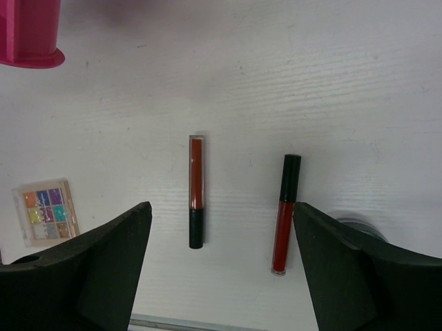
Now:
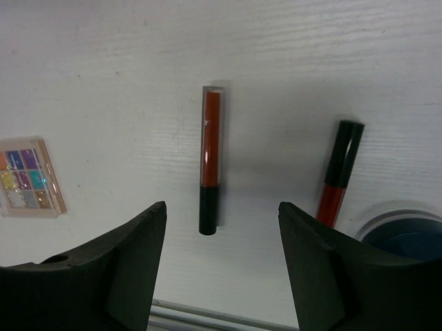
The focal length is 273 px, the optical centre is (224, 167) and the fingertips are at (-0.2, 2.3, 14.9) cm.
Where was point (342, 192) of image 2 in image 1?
[292, 205]
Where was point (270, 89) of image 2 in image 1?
[236, 135]
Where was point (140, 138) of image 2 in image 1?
[144, 176]
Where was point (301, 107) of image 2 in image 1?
[258, 147]
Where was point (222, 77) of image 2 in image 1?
[202, 129]
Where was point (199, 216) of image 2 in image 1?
[189, 234]
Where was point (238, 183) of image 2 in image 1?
[218, 206]
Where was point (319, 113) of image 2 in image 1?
[271, 150]
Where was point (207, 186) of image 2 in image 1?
[194, 209]
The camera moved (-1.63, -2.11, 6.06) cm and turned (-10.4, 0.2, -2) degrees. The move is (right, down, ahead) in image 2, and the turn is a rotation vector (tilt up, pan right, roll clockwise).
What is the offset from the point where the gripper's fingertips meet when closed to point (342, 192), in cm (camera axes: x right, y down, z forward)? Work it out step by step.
Same point in image 1: (292, 205)
Lens distortion: small
Without the rotation = (292, 205) rotated by (10.4, -0.2, 2) degrees = (290, 158)
Disparity in x = 290 - 342 = -52 px
Pixels from centre = 290 - 224 = 66 px
Depth = (focal length · move right - pixels from centre · move ahead) / disparity = (273 · (-1.63) - 66 · 6.06) / (-52) = (-444.99 - 399.96) / (-52) = -844.95 / (-52) = 16.2 cm
Right of the camera = (x - centre x) · depth / focal length = (342 - 224) · 16.2 / 273 = 7.0 cm
Down from the camera = (y - centre y) · depth / focal length = (192 - 167) · 16.2 / 273 = 1.5 cm
From the fingertips = (right, down, depth) - fingertips = (7.0, 1.5, 16.2) - (-0.2, 2.3, 14.9) = (7.2, -0.8, 1.3) cm
Would closing now pinch that exact spot? no
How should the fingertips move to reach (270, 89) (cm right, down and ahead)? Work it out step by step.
Same point in image 1: (236, 135)
Lens distortion: small
Without the rotation = (236, 135) rotated by (10.4, -0.2, 2) degrees = (238, 84)
Disparity in x = 238 - 270 = -32 px
Pixels from centre = 238 - 224 = 14 px
Depth = (focal length · move right - pixels from centre · move ahead) / disparity = (273 · (-1.63) - 14 · 6.06) / (-32) = (-444.99 - 84.84) / (-32) = -529.83 / (-32) = 16.6 cm
Right of the camera = (x - centre x) · depth / focal length = (270 - 224) · 16.6 / 273 = 2.8 cm
Down from the camera = (y - centre y) · depth / focal length = (89 - 167) · 16.6 / 273 = -4.7 cm
From the fingertips = (right, down, depth) - fingertips = (2.8, -4.7, 16.6) - (-0.2, 2.3, 14.9) = (3.0, -7.0, 1.7) cm
Would closing now pinch that exact spot? no
